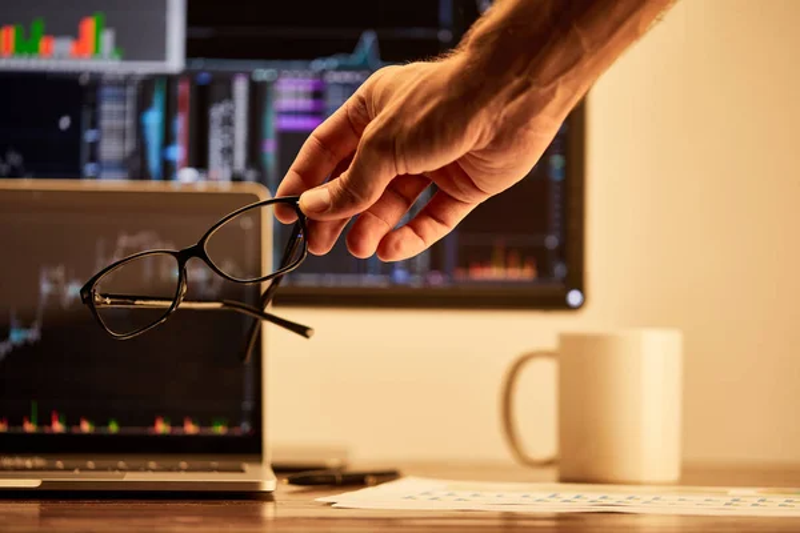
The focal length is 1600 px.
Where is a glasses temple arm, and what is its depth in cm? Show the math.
Location: (202, 305)
Edge pixels: (98, 295), (311, 329)
Size in the image = sqrt((311 - 98)**2 + (329 - 295)**2) = 216 px
Actual size ~ 11.1 cm
Depth = focal length * actual size / size in the image = 1600 * 11.1 / 216 = 82.2 cm
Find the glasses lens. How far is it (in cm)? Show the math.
Location: (252, 243)
Edge pixels: (208, 255), (302, 235)
Size in the image = sqrt((302 - 208)**2 + (255 - 235)**2) = 96 px
Actual size ~ 5.8 cm
Depth = focal length * actual size / size in the image = 1600 * 5.8 / 96 = 96.7 cm
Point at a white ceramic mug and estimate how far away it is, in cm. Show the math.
Location: (611, 407)
Edge pixels: (511, 448), (682, 377)
Size in the image = sqrt((682 - 511)**2 + (448 - 377)**2) = 185 px
Actual size ~ 10.9 cm
Depth = focal length * actual size / size in the image = 1600 * 10.9 / 185 = 94.3 cm
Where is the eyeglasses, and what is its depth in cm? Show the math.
Location: (168, 281)
Edge pixels: (91, 308), (304, 241)
Size in the image = sqrt((304 - 91)**2 + (308 - 241)**2) = 223 px
Actual size ~ 13.5 cm
Depth = focal length * actual size / size in the image = 1600 * 13.5 / 223 = 96.9 cm
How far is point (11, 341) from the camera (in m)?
0.958
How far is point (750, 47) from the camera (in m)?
1.154
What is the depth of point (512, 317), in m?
1.139
